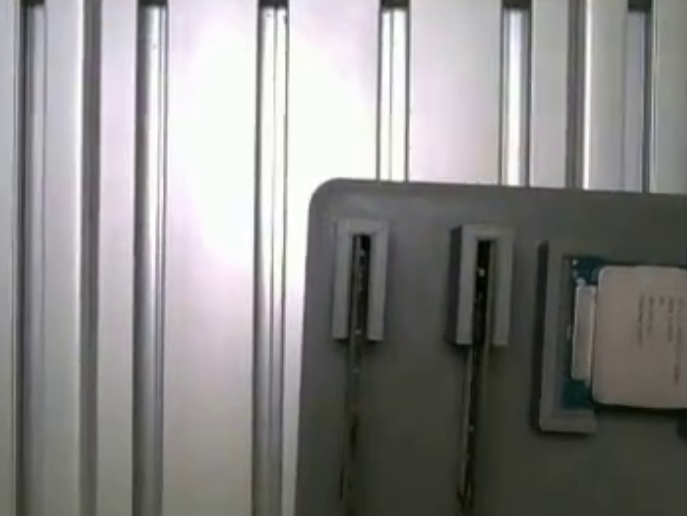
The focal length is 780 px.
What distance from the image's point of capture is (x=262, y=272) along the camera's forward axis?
0.833 ft

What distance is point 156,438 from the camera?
0.25 m

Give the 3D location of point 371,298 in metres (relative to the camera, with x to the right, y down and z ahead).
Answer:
(0.008, 0.012, 0.223)

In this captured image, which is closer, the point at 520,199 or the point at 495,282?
the point at 495,282

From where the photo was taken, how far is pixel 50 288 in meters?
0.25

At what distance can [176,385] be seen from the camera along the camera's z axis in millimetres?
250

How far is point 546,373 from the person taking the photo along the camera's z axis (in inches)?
9.25

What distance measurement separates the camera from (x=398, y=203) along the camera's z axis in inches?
9.77

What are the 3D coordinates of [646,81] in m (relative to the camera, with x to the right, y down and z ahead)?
(0.098, -0.057, 0.259)

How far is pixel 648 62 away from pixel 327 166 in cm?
11.0

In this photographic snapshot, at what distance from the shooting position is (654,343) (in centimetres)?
23.3

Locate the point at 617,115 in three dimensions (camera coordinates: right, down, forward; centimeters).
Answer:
(8.8, -4.6, 25.7)

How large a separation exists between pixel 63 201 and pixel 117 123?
0.102 ft

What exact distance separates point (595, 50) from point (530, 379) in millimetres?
109

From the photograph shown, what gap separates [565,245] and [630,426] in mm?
61

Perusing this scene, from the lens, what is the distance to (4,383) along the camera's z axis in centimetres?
24.9

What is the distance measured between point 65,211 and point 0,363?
2.14 inches

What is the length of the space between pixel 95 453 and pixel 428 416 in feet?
0.36

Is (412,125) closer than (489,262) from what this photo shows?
No

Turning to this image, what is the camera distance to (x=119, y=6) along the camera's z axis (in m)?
0.26

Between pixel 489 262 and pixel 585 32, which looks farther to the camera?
pixel 585 32
